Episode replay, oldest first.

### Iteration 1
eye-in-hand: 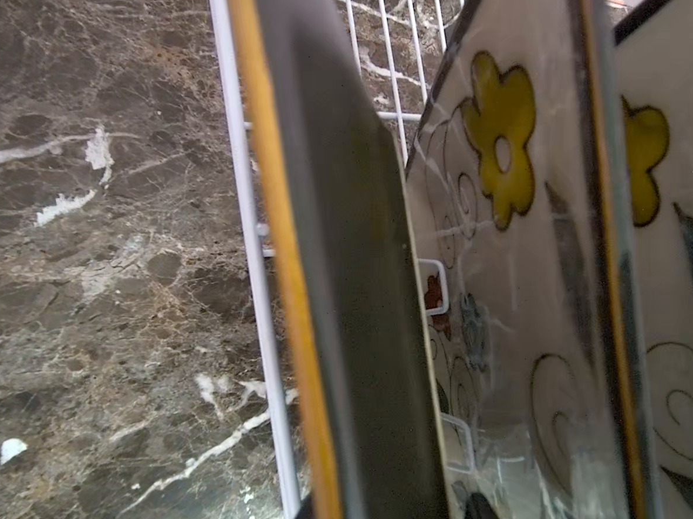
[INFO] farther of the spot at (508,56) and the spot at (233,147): spot at (233,147)
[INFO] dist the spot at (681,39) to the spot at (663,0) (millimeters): 12
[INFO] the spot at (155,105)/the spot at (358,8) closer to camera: spot at (155,105)

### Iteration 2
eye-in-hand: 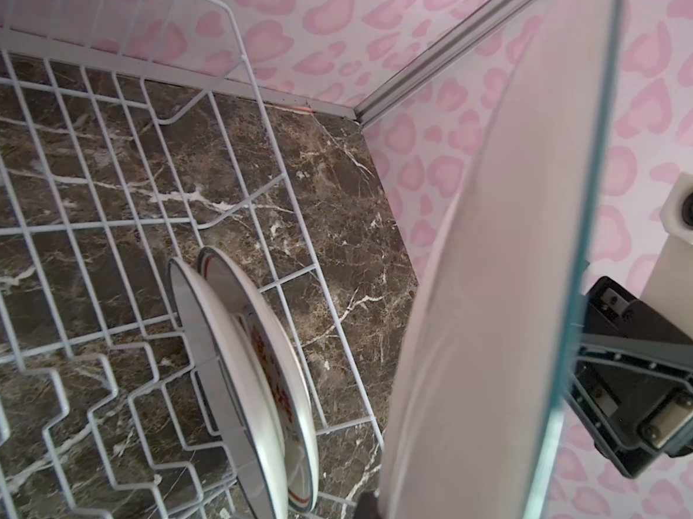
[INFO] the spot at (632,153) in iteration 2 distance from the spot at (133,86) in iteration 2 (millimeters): 665

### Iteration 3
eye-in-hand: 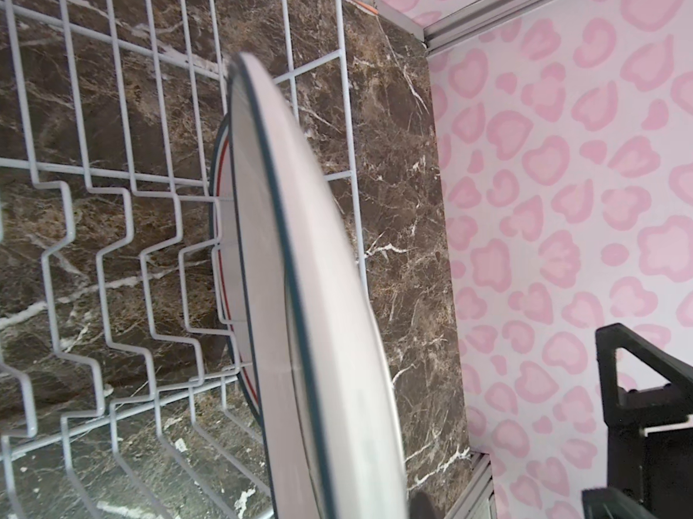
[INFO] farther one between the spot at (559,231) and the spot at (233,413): spot at (559,231)
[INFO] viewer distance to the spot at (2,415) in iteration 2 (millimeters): 272
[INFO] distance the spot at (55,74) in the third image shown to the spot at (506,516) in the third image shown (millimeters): 894

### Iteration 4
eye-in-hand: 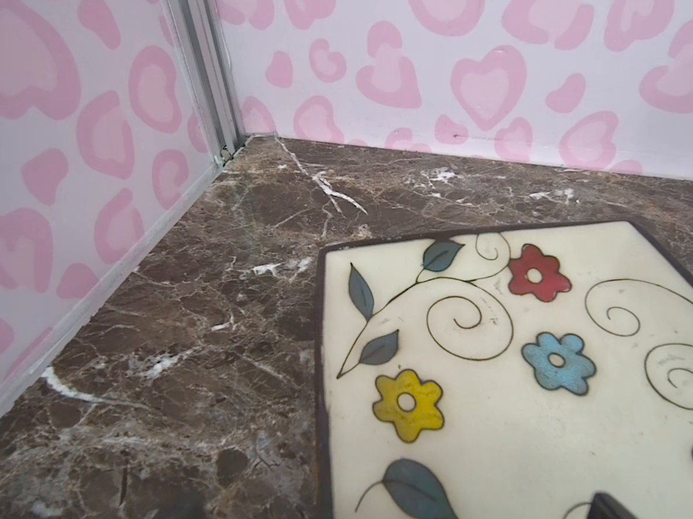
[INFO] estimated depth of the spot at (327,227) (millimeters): 332
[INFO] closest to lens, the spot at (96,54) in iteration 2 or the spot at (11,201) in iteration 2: spot at (11,201) in iteration 2
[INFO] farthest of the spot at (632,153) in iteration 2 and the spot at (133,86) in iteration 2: spot at (632,153) in iteration 2
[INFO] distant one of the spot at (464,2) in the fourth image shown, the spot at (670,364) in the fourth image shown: spot at (464,2) in the fourth image shown
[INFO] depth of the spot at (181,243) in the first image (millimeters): 240
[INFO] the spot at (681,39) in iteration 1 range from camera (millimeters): 97
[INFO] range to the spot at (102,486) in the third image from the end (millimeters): 305
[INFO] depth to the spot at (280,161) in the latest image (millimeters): 417
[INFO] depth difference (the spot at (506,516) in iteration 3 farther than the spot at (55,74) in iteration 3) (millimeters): 438
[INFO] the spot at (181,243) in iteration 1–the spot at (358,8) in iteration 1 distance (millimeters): 206
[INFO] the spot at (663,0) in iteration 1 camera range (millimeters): 101
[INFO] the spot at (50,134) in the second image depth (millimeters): 373
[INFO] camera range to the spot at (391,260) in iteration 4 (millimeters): 236
